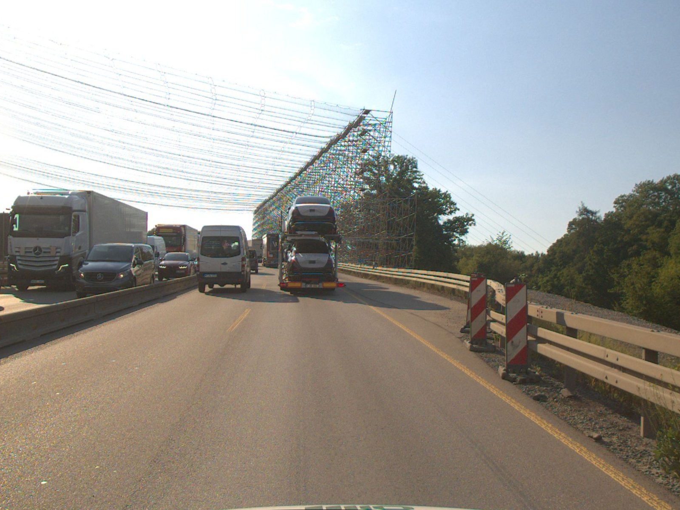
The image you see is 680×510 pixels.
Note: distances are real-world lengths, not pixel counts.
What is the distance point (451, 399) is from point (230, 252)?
2001 centimetres

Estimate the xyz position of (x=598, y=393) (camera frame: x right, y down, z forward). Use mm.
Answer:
(3120, 1595, 8374)

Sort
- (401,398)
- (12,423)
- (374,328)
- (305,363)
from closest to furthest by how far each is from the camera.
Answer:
(12,423), (401,398), (305,363), (374,328)

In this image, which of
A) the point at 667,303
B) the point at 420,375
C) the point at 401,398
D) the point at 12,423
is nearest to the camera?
the point at 12,423

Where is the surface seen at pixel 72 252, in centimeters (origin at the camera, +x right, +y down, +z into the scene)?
(-1047, -8, 2666)

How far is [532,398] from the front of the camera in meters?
7.63

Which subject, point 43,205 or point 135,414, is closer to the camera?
point 135,414

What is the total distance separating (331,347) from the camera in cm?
1156

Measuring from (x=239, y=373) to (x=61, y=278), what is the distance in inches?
788

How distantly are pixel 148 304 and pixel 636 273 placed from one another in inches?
2748

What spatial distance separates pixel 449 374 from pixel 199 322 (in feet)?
25.6

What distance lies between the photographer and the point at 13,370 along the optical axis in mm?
8824

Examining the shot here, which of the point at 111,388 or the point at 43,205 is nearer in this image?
the point at 111,388

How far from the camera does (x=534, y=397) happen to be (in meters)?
7.75

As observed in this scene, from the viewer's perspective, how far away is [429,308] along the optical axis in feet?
68.5

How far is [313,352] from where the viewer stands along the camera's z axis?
11075mm

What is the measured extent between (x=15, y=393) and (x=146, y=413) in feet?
6.49

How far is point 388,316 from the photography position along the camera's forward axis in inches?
700

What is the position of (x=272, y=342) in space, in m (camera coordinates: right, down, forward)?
(-1.20, 1.47, 12.08)

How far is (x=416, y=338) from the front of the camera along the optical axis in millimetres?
13115

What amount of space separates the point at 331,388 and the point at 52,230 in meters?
21.5

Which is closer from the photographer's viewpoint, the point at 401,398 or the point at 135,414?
the point at 135,414

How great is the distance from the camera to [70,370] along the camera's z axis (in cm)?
891
